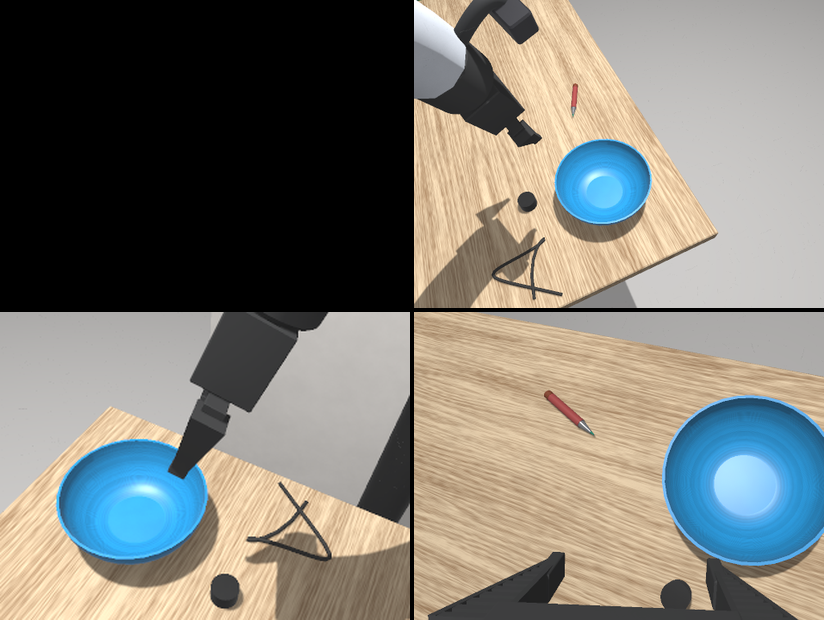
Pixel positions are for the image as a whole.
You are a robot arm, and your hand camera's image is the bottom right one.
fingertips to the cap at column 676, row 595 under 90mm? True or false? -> False.
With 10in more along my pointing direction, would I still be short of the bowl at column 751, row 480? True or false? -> False.
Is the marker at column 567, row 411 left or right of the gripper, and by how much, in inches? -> left by 4.5
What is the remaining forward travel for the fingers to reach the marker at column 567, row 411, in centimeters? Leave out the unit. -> 28.6
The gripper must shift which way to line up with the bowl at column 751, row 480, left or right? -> right
